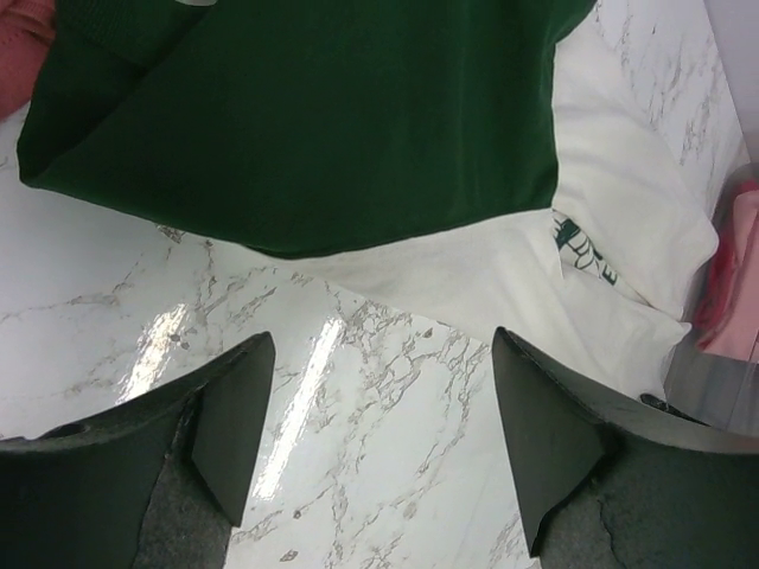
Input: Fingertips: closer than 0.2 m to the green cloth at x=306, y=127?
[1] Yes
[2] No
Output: 1
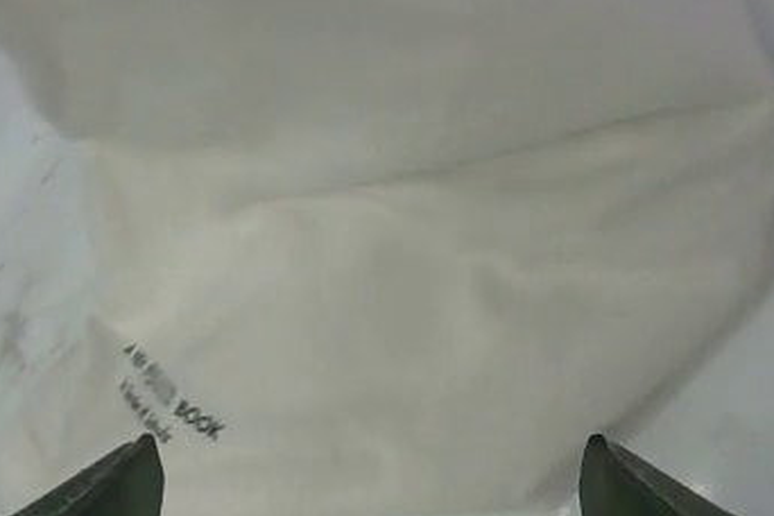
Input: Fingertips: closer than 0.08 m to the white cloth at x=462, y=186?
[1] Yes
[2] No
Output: 2
